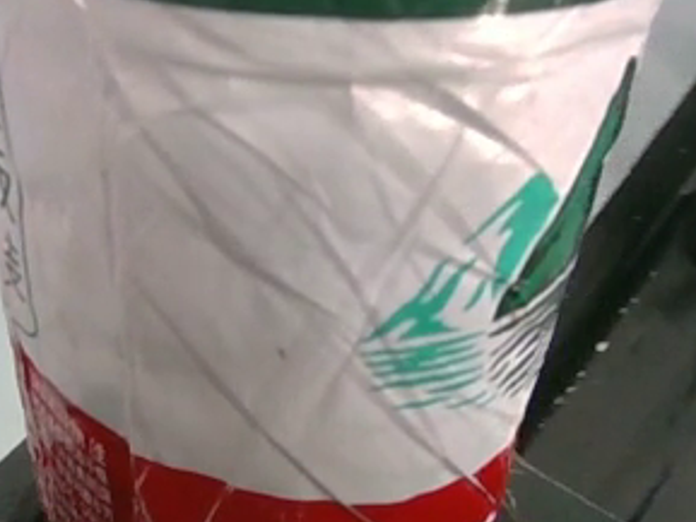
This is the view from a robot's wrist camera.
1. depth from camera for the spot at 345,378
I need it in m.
0.066 metres
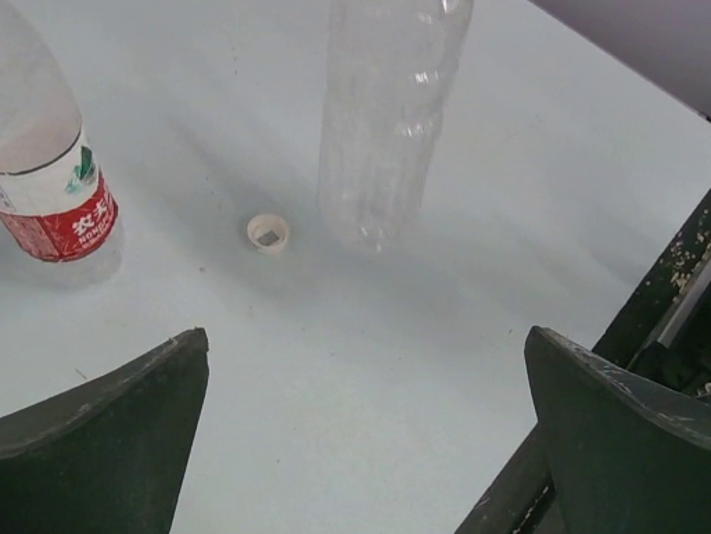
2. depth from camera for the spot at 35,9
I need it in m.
0.516 metres
